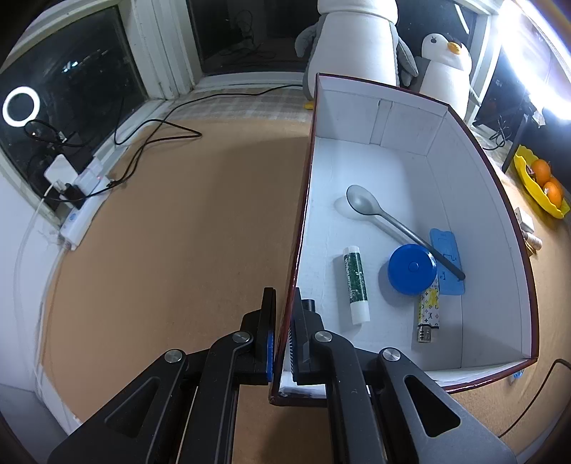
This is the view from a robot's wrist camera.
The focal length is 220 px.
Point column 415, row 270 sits 18 cm from the camera.
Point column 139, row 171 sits 30 cm from the camera.
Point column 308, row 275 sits 20 cm from the camera.
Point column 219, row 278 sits 21 cm from the camera.
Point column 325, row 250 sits 21 cm from the camera.
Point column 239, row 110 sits 37 cm from the camera.
